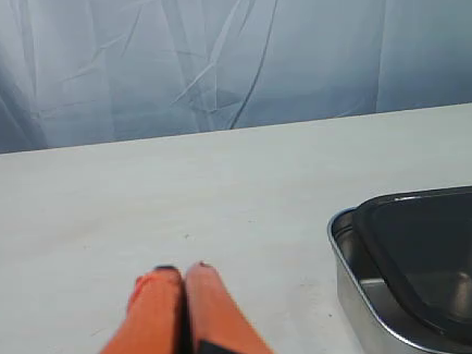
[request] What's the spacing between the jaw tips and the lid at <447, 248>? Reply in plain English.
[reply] Estimated at 34.2cm.
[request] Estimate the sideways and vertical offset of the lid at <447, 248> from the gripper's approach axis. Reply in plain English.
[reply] It's 19.7cm to the right and 12.6cm down in the gripper's frame.
